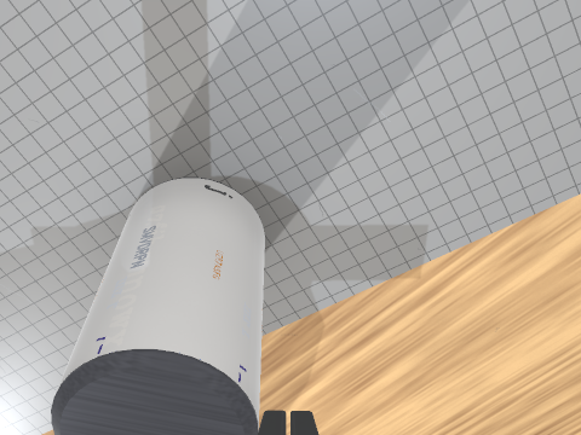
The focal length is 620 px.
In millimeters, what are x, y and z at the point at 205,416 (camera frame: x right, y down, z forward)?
(-26, 61, 189)

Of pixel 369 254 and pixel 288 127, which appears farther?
pixel 369 254

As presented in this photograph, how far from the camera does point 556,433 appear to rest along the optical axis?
1.232ft

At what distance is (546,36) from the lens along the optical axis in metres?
0.255

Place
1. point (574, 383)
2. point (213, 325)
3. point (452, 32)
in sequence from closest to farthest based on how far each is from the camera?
point (213, 325)
point (452, 32)
point (574, 383)

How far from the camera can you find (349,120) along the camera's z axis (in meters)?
0.271

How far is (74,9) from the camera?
245 mm

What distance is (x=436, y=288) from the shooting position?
0.320 m

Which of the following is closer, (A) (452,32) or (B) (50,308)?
(A) (452,32)

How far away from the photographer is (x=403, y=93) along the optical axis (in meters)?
0.266

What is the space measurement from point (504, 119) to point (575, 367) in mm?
160

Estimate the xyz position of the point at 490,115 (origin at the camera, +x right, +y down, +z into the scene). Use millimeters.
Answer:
(86, -44, 272)

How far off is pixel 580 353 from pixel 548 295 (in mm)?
46

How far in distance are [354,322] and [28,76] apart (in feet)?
0.649

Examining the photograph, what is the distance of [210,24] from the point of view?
0.819 ft

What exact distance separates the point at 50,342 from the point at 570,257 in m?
0.272

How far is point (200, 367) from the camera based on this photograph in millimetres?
183

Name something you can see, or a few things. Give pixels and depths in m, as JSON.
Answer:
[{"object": "can", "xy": [173, 322], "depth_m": 0.193}]
